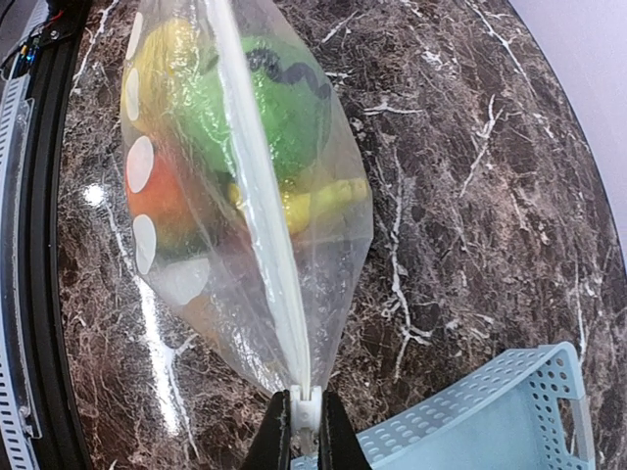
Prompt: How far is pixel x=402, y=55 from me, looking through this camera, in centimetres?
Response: 36.3

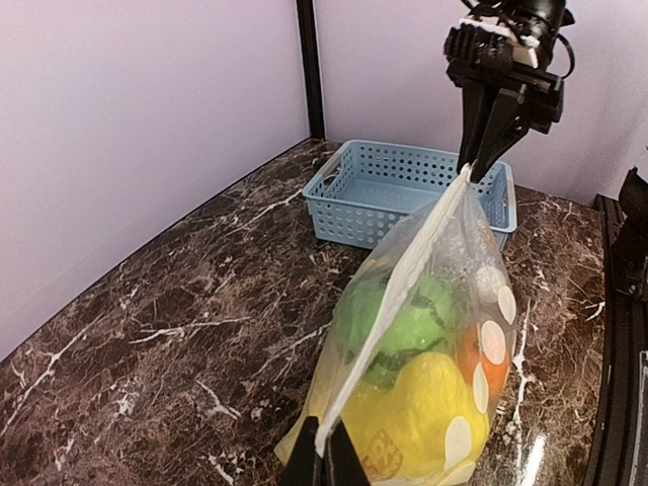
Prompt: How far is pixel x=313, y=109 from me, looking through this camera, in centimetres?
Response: 87.7

